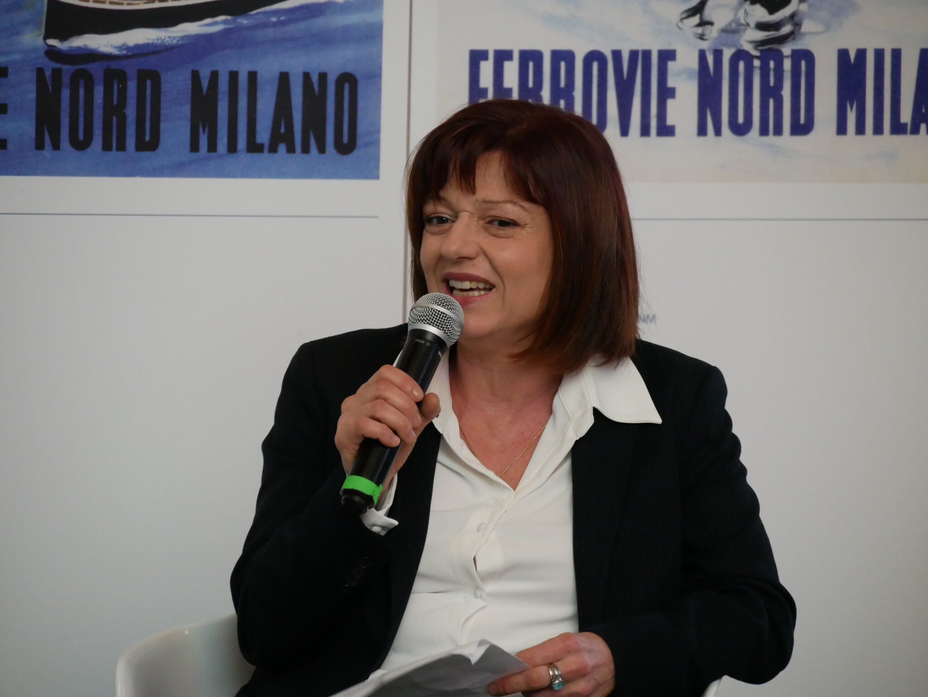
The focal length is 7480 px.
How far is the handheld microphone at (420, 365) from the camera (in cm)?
692.0
